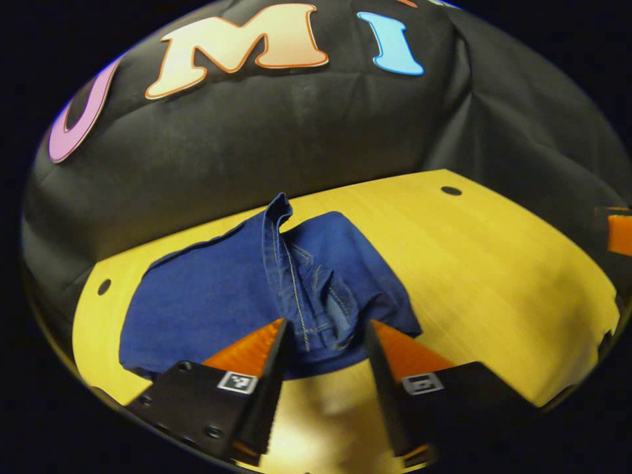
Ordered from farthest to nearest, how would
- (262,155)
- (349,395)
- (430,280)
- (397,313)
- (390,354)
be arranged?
(262,155) → (430,280) → (397,313) → (349,395) → (390,354)

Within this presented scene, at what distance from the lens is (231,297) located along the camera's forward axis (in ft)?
0.682

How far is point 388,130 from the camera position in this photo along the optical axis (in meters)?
0.371

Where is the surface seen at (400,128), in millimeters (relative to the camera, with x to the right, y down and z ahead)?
(177, -268, 374)

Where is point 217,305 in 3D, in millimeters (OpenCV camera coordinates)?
(-108, 84, 201)

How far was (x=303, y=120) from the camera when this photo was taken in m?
0.317

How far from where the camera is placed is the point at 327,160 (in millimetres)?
384

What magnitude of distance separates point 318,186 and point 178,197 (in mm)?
290

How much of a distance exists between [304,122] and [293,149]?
0.060 meters

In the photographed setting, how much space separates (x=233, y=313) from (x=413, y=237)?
0.271m

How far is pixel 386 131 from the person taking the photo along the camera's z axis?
37.1 cm

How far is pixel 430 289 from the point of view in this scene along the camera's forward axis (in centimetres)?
21.9

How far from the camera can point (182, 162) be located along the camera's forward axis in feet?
1.012

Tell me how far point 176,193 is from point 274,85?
0.290 meters

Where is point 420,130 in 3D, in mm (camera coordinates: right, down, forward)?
(235, -282, 386)

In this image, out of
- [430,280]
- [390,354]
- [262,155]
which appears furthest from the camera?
[262,155]

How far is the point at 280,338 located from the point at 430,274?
211 mm

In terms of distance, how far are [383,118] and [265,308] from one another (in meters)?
0.427

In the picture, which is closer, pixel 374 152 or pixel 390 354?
pixel 390 354

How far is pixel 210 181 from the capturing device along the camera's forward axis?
35.2 cm

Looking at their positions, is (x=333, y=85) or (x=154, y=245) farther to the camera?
(x=154, y=245)

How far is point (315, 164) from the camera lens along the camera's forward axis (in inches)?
15.11
